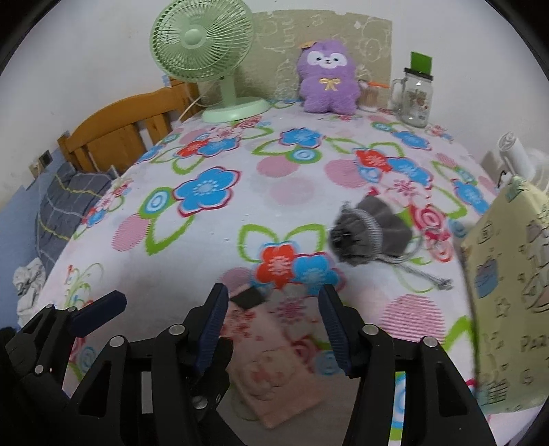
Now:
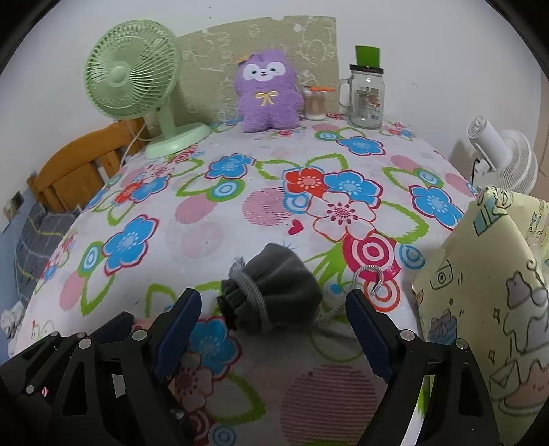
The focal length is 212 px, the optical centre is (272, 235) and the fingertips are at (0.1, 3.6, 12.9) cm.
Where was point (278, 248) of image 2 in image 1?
[376, 199]
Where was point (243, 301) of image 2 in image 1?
[365, 229]
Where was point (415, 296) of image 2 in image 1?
[464, 252]
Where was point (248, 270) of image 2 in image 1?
[362, 208]
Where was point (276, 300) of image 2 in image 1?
[387, 232]
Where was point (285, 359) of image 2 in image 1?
[380, 287]
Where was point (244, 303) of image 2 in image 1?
[366, 230]
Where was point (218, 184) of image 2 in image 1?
[295, 150]
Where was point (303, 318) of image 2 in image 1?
[399, 250]
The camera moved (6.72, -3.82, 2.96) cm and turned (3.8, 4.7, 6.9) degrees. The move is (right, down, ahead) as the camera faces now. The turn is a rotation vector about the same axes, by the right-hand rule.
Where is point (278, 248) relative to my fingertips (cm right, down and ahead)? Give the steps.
In image 1: (376, 199)
Lens distortion: too large to triangulate
Estimated depth ≈ 14.1 cm
Right of the camera = (x − centre x) × depth ÷ focal length = (278 − 272) × 14.1 ÷ 212 = 0.4 cm
Down from the camera = (y − centre y) × depth ÷ focal length = (248 − 235) × 14.1 ÷ 212 = 0.9 cm
Offset = (right, down, depth) − fingertips = (0.4, 0.9, 14.1) − (0.1, 3.6, 12.9) = (0.3, -2.7, 1.2) cm
Is that point where the fingertips would close? no
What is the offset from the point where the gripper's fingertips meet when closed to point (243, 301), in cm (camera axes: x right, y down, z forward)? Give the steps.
In image 1: (365, 229)
Lens distortion: too large to triangulate
Estimated depth ≈ 11.1 cm
Right of the camera ≈ -1.6 cm
Down from the camera ≈ 3.6 cm
Offset = (right, down, depth) − fingertips = (-1.6, 3.6, 11.1) − (0.1, 3.6, 12.9) = (-1.7, 0.0, -1.8) cm
Is that point where the fingertips would close? yes
